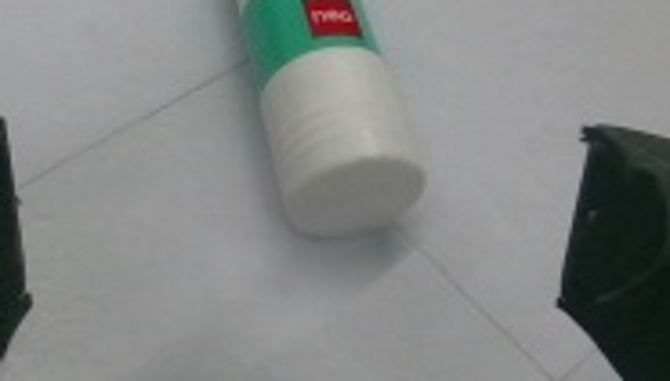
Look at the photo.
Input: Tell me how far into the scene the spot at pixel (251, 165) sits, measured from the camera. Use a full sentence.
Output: The spot at pixel (251, 165) appears at a camera distance of 15.8 cm.
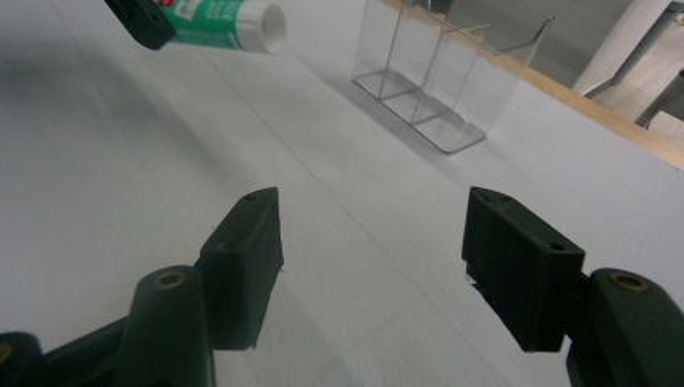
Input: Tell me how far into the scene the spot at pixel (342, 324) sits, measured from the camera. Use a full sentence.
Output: The spot at pixel (342, 324) appears at a camera distance of 17.2 cm.
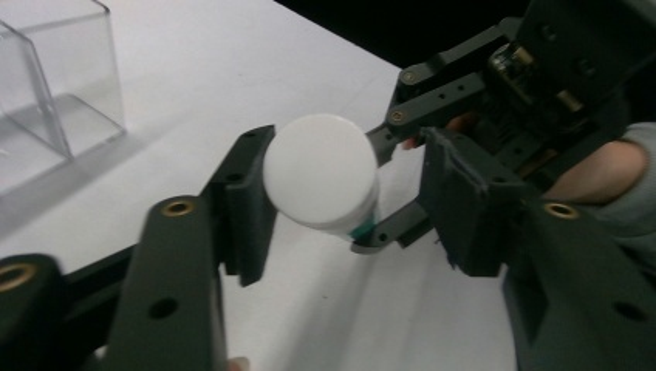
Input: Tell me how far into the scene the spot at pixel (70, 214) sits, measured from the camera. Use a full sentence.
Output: The spot at pixel (70, 214) appears at a camera distance of 18.8 cm.
